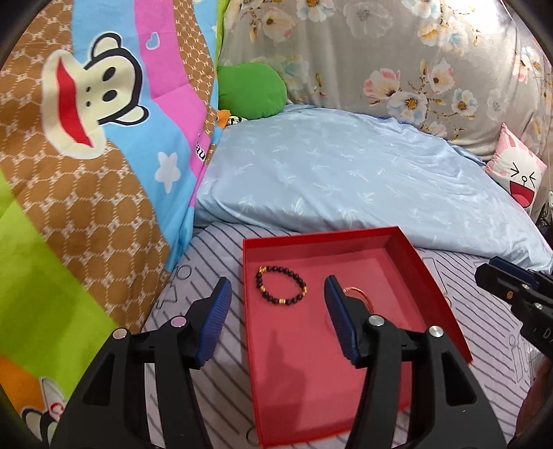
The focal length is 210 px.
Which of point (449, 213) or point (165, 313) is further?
point (449, 213)

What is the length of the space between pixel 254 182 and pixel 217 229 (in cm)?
11.3

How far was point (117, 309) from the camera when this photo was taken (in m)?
0.17

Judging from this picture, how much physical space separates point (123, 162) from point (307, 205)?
0.932ft

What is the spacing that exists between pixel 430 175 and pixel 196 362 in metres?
0.67

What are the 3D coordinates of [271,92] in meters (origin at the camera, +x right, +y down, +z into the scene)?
(-0.019, -0.560, 0.778)

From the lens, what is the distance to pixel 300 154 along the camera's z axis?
50.7cm

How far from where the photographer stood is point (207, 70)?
15.89 inches

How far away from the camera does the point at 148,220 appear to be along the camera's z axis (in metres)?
0.23

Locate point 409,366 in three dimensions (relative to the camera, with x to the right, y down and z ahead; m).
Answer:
(0.161, 0.171, 0.175)

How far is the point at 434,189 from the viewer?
432 mm

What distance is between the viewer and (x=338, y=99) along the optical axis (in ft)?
2.84

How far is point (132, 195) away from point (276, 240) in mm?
196

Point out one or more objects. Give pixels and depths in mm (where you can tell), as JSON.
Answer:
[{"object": "red box", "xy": [426, 275], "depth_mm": 231}, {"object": "beaded bracelet", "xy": [281, 289]}]

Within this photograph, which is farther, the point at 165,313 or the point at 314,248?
the point at 314,248

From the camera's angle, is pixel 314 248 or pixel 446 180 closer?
pixel 314 248

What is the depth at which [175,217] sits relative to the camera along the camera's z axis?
306 millimetres

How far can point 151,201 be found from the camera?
0.803 feet
